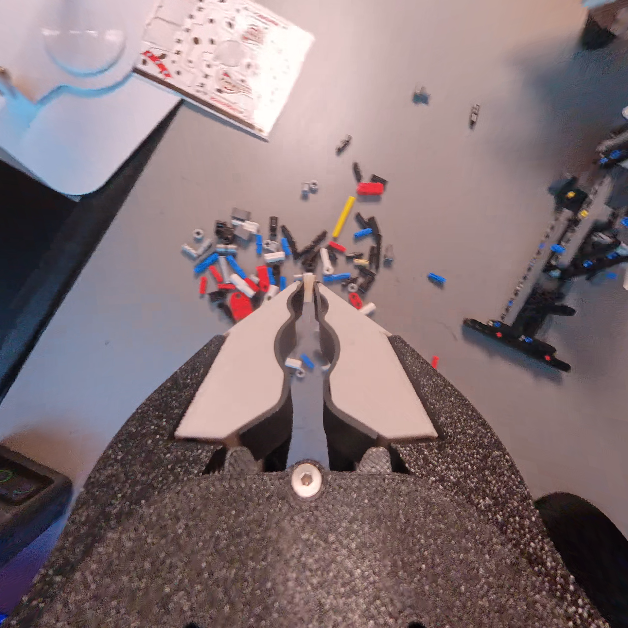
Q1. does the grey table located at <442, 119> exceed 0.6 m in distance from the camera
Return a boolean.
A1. false

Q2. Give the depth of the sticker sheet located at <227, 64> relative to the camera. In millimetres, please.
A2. Maybe 229 mm.

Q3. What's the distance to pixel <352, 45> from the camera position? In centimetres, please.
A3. It's about 24.0 cm away.

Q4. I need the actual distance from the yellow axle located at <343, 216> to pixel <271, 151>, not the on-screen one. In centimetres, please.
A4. Somewhere around 8.7 cm.

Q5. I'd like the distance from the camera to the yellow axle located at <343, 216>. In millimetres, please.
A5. Somewhere near 233 mm.

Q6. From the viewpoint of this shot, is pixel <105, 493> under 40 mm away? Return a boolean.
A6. false

